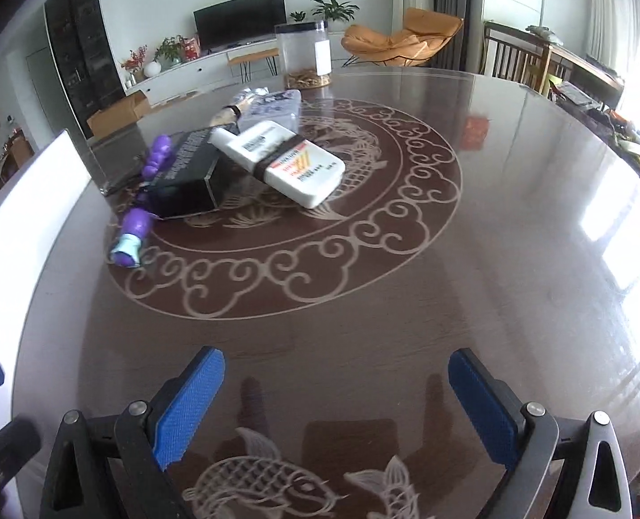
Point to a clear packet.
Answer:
(272,104)

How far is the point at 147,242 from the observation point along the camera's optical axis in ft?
0.693

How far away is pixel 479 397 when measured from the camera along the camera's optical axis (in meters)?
0.079

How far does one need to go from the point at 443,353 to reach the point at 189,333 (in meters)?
0.150

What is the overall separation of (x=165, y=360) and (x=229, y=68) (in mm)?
3287

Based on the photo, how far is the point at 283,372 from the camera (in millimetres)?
136

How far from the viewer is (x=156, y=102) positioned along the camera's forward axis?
2.506 metres

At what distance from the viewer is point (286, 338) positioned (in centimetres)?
14.8

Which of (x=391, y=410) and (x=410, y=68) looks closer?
(x=391, y=410)

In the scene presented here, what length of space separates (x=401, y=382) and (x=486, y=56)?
118.81 inches

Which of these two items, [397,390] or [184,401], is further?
[397,390]

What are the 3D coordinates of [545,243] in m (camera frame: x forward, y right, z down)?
(0.169, 0.184, -0.015)

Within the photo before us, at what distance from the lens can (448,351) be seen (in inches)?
5.20

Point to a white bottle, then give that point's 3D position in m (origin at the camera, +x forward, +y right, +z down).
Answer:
(281,162), at (0.204, -0.031, -0.076)

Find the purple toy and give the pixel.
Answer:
[135, 228]

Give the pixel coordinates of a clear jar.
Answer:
[303, 55]

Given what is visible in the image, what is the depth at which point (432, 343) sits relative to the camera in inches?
5.38

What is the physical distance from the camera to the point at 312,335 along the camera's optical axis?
148mm

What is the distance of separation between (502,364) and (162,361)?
7.98 inches

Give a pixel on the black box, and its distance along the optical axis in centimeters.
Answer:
[187,175], 19.7 centimeters

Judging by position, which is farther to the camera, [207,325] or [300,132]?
[300,132]

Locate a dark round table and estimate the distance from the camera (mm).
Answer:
(419, 286), 159 mm

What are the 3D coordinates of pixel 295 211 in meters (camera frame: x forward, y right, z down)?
(0.210, -0.019, -0.037)
